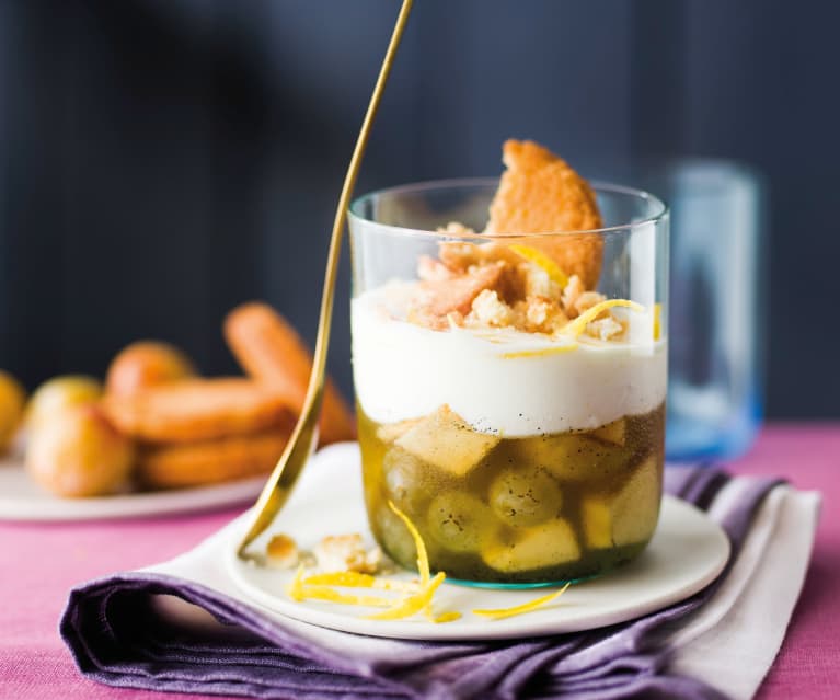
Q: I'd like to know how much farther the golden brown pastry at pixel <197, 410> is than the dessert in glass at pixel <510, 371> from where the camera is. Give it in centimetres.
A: 17.2 cm
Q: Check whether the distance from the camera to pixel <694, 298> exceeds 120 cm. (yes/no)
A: no
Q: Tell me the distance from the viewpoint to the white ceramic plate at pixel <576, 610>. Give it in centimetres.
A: 48.7 cm
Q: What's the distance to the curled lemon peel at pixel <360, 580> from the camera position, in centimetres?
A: 50.7 cm
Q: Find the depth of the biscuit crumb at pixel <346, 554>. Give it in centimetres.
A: 51.8 cm
